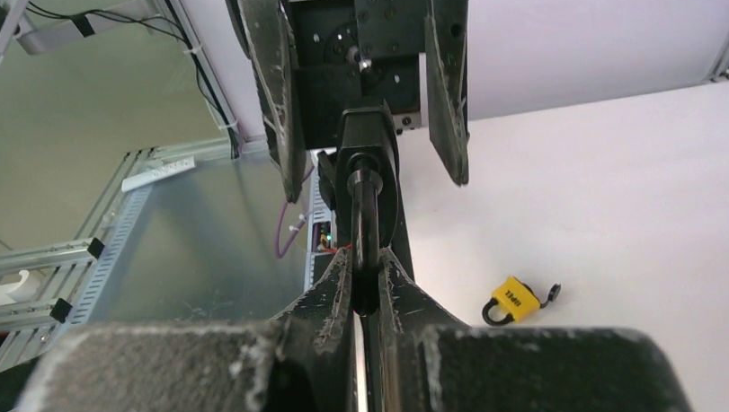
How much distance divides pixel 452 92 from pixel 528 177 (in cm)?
50.1

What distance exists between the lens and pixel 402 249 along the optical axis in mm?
568

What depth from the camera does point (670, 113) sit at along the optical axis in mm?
685

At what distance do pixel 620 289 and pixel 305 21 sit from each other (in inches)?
18.84

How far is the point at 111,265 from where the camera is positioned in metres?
0.643

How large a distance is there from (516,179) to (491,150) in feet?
0.281

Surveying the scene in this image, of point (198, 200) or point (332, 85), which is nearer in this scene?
point (332, 85)

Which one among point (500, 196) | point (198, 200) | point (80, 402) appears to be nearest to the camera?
point (80, 402)

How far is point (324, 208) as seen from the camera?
25.70 inches

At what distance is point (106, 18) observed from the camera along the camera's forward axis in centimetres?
61.1

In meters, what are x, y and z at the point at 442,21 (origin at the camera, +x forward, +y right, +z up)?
(0.191, 0.039, 0.091)

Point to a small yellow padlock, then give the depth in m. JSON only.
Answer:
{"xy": [512, 299], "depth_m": 0.461}

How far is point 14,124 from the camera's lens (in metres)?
1.214

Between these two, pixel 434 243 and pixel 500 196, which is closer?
pixel 434 243

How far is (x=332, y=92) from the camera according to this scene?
223mm

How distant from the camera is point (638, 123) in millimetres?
681

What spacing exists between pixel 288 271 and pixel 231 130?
1.239 ft

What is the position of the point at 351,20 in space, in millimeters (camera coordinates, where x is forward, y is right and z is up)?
(220, -7, 106)
